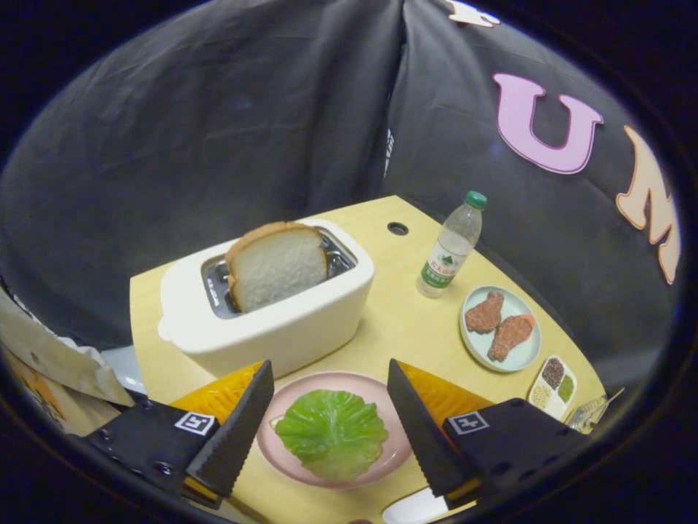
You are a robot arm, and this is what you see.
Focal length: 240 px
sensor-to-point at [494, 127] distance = 42.4 cm
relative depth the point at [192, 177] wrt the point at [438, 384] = 39.5 cm
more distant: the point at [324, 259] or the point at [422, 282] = the point at [422, 282]
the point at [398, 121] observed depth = 63.1 cm
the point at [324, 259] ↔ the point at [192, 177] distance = 53.8 cm
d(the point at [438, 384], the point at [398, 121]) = 80.2 cm
